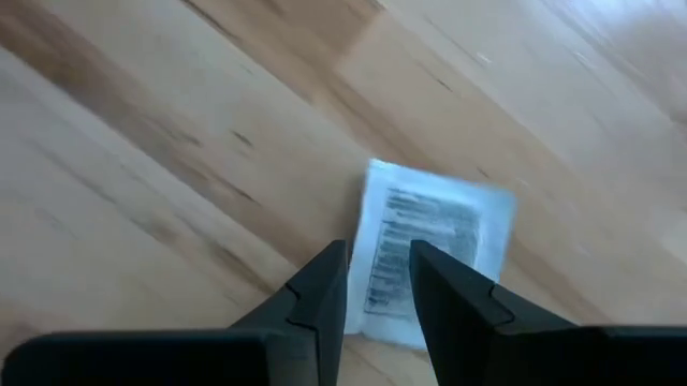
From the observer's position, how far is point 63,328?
0.100m

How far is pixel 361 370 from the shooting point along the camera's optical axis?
114 mm

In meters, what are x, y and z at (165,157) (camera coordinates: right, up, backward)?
(-0.057, 0.011, -0.107)

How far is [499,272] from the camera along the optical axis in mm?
119

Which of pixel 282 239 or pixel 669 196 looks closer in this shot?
pixel 282 239

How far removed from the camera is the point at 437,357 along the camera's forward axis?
83mm

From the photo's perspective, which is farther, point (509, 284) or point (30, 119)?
point (509, 284)

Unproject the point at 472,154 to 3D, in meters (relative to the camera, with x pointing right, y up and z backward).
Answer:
(0.044, 0.014, -0.124)

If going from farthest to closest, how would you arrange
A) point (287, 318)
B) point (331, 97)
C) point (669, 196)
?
point (669, 196)
point (331, 97)
point (287, 318)

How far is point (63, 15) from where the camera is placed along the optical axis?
0.104 metres

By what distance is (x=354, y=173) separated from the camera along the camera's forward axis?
0.117m

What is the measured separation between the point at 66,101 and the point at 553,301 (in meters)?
0.175

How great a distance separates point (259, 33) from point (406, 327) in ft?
0.355

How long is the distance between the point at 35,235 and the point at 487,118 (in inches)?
5.87

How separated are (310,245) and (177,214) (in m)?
0.042

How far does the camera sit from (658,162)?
137 millimetres

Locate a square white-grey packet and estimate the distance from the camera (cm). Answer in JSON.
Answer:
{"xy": [440, 232], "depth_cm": 11.6}

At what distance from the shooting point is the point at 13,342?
9.8 centimetres
